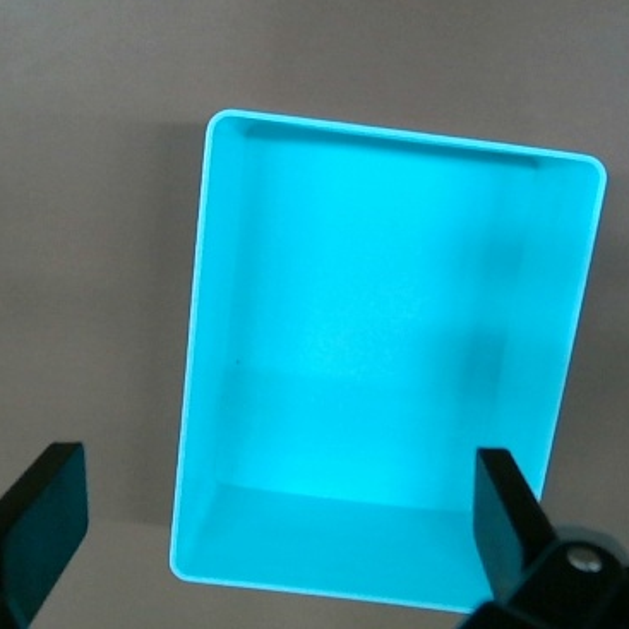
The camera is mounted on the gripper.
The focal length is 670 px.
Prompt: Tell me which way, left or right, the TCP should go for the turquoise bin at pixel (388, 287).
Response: From what I can see, right.

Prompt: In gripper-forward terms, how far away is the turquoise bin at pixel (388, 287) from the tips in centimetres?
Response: Estimated 33.2cm.

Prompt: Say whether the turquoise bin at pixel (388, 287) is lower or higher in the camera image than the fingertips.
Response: The turquoise bin at pixel (388, 287) is higher in the camera image.

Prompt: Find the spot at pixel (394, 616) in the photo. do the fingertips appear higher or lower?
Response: In the photo, the fingertips appear higher than the spot at pixel (394, 616).

